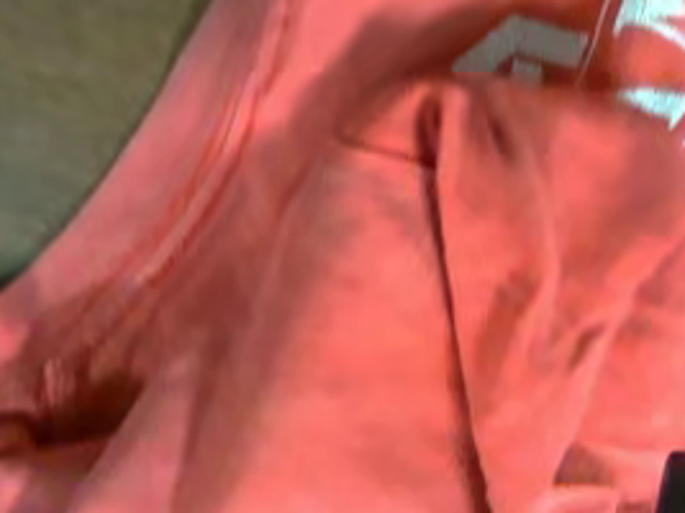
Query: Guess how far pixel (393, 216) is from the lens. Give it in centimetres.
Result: Roughly 16.4cm.
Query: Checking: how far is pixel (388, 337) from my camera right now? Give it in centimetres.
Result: Roughly 16.5cm.
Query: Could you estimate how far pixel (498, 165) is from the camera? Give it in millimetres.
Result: Roughly 163mm.
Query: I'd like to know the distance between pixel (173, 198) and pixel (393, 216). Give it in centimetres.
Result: Roughly 5.2cm.
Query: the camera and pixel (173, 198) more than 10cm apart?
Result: Yes.
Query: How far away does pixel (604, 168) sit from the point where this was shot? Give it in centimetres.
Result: Roughly 16.8cm.
